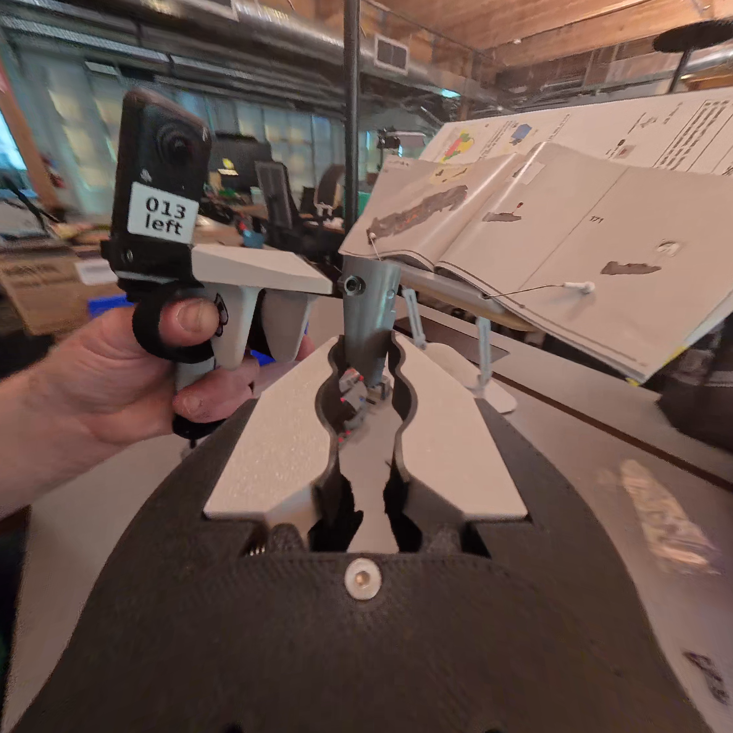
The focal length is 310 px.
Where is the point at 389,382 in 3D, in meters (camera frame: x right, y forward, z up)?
(0.035, 0.459, -0.024)

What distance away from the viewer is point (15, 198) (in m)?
3.80

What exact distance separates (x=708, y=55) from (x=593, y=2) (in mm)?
1765

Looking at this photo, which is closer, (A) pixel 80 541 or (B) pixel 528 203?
(A) pixel 80 541

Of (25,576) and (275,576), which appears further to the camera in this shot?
(25,576)

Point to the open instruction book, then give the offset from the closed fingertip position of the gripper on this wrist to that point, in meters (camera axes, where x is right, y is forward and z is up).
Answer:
(555,238), offset (0.199, 0.171, 0.120)

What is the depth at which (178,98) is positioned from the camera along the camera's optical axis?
4951 millimetres

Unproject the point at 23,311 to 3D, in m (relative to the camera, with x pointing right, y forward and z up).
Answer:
(-0.609, 0.547, 0.098)

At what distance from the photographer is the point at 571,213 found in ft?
1.07

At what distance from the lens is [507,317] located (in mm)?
333

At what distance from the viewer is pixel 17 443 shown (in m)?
0.18

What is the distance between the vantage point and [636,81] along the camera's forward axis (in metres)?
4.61

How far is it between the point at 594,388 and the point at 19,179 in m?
6.32

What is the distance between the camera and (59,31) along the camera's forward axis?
404.2cm

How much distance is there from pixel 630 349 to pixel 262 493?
1.029 feet

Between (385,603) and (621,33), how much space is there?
737.3 cm

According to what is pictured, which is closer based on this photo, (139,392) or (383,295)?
(383,295)

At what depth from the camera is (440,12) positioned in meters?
4.35
